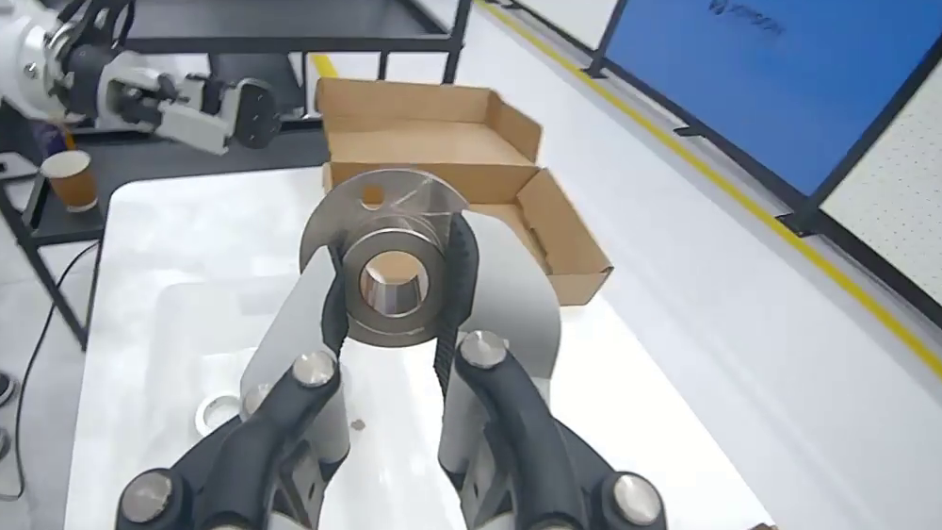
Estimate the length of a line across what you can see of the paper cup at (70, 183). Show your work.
True size ≈ 12.4 cm
Edge pixels: (62, 151), (78, 213)
Size in the image = √((78 − 62)² + (213 − 151)²) = 64 px
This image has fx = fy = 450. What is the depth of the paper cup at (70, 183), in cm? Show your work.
Distance from the camera = focal length × true size ÷ size in the image = 450 × 12.4 ÷ 64 = 87.2 cm
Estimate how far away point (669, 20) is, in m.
2.227
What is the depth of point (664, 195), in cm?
184.3
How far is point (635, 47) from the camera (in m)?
2.447
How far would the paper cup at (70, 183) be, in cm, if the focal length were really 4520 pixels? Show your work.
Distance from the camera = focal length × true size ÷ size in the image = 4520 × 12.4 ÷ 64 = 875.8 cm
